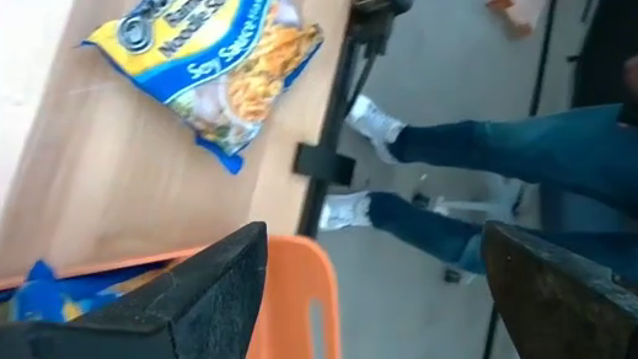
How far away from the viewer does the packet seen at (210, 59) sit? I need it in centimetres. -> Approx. 25.1 cm.
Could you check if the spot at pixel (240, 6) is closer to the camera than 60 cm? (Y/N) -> Y.
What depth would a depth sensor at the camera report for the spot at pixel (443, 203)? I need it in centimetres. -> Approx. 148.7 cm.
